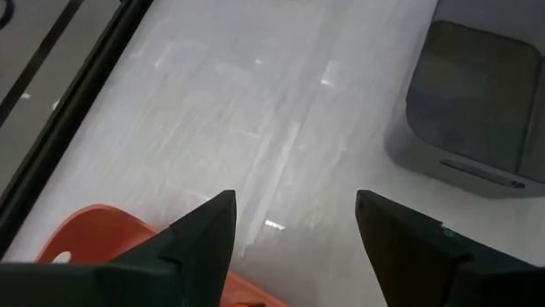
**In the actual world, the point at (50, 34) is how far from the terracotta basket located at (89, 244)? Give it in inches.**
64.9 inches

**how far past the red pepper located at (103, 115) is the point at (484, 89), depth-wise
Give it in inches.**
Not in this picture

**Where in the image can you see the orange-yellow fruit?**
Not in the image

